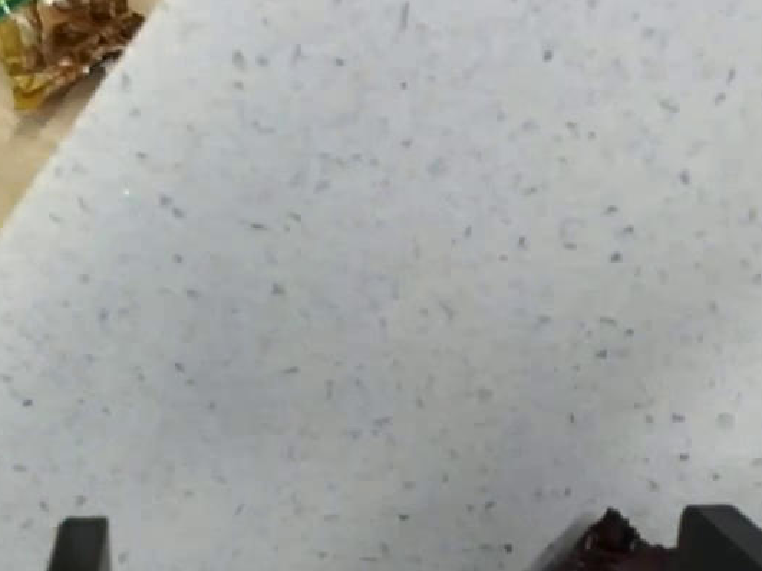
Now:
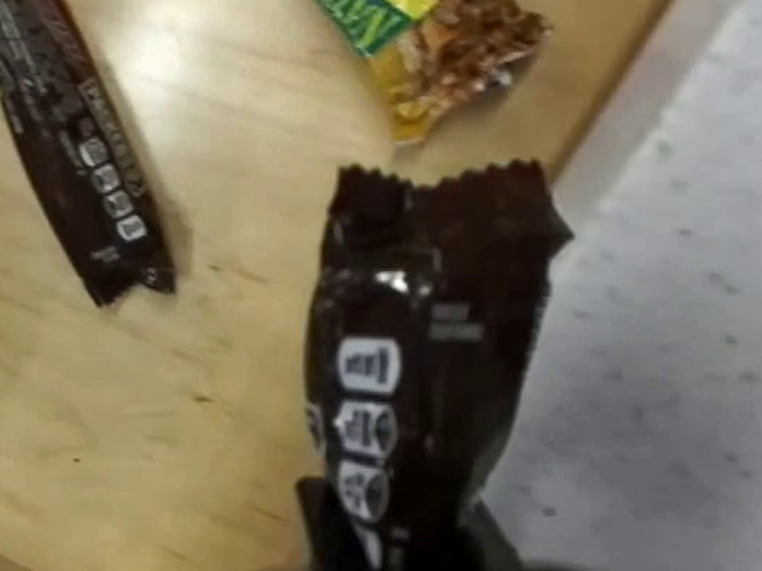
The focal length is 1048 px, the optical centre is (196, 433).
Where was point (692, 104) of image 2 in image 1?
[147, 43]
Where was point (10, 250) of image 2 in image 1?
out of view
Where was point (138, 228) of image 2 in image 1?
out of view
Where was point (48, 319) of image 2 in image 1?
out of view
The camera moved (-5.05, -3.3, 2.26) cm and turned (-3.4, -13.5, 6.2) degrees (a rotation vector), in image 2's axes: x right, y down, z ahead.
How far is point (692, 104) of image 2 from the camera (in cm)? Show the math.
In image 1: (147, 43)
Lens distortion: small
Corrected for the turn = (147, 43) rotated by (3.4, 13.5, -6.2) degrees = (350, -41)
Disparity in x = 350 - 692 = -342 px
Pixels from centre = 350 - 196 = 154 px
Depth = (focal length * move right - pixels from centre * move ahead) / disparity = (1048 * (-5.05) - 154 * 2.26) / (-342) = (-5292.4 - 348.04) / (-342) = -5640.44 / (-342) = 16.5 cm
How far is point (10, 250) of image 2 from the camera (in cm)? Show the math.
In image 1: out of view, so can't triangulate
Depth: about 36.1 cm
